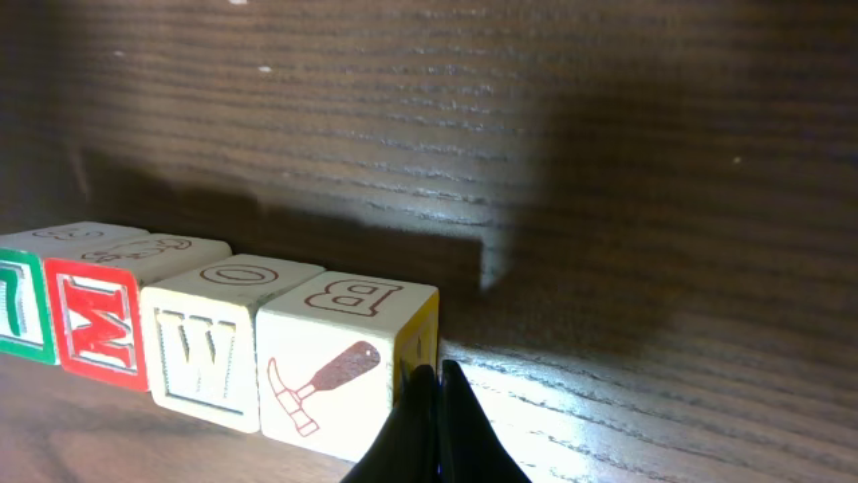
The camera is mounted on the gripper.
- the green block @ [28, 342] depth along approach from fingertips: 0.021 m
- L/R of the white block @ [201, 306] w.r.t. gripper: left
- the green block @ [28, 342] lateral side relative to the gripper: left
